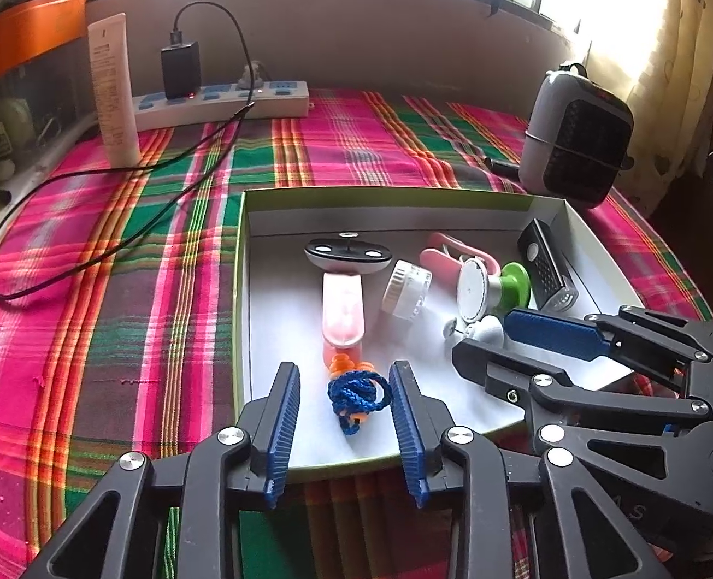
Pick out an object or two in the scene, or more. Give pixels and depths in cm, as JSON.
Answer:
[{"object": "power strip", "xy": [224, 100], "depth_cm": 30.7}, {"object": "pink clip", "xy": [441, 261], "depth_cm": 18.7}, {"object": "cream tube", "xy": [112, 89], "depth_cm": 18.7}]

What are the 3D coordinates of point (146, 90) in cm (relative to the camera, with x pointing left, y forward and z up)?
(32.2, 38.0, 30.8)

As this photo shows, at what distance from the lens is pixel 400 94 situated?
45.7 centimetres

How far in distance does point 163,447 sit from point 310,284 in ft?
0.368

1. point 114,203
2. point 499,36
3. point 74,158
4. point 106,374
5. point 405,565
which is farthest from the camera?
point 499,36

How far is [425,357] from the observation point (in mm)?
162

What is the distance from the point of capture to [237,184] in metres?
0.237

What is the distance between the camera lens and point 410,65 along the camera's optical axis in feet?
1.512

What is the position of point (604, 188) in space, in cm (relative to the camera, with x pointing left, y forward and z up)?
(-25.8, 26.8, 10.2)

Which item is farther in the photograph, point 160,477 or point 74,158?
point 74,158

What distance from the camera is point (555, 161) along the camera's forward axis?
25.4cm

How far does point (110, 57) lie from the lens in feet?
0.547

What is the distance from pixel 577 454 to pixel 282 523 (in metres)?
0.105

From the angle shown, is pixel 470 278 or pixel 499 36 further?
pixel 499 36

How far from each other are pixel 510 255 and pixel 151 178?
0.955ft

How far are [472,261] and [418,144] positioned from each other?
0.213m

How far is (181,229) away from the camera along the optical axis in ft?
0.652

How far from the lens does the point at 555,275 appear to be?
0.590 ft
